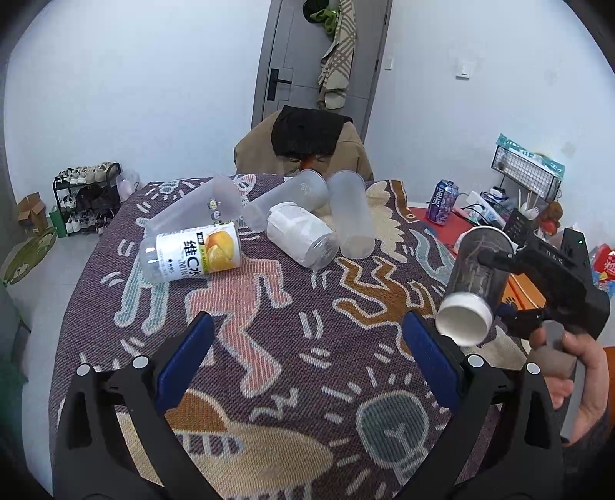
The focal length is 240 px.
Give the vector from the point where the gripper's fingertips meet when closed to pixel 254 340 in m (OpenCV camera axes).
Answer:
(-0.058, 0.069, 0.111)

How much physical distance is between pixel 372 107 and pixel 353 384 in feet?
6.277

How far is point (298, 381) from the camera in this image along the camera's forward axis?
0.693 ft

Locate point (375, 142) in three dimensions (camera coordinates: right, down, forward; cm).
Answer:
(52.1, -78.8, 162.3)

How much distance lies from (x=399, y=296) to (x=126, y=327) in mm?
371

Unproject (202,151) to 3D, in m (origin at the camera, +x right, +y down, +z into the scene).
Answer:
(-0.759, -0.692, 1.501)

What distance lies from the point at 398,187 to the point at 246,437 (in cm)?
61.4

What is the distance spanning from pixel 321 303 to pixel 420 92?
1.441 metres

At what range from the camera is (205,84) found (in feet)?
3.974

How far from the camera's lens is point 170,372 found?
0.212 feet

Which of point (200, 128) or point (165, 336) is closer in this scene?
point (165, 336)

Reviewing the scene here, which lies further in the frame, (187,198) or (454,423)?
(187,198)

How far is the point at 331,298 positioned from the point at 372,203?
1.061ft

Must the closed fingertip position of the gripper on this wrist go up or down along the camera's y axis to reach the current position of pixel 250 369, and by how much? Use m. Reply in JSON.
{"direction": "down", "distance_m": 0.089}

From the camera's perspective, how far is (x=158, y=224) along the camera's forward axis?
0.965 ft

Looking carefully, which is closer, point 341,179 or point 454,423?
point 454,423

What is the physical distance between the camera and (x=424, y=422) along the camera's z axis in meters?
0.177

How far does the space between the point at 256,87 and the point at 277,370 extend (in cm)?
167.2

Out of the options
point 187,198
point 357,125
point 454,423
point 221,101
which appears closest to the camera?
point 454,423

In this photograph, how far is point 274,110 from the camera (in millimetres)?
1463

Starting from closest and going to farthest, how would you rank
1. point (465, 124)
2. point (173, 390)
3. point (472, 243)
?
point (173, 390)
point (472, 243)
point (465, 124)

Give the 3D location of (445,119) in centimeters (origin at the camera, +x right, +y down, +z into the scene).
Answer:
(73.4, -67.4, 96.7)

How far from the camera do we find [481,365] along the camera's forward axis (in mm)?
61

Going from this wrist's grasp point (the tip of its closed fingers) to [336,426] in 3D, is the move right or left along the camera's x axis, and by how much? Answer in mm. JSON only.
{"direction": "right", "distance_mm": 28}

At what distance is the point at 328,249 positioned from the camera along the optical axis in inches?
13.20

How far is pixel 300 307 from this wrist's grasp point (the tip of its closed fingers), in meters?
0.165

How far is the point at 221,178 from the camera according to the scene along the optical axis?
14.55 inches
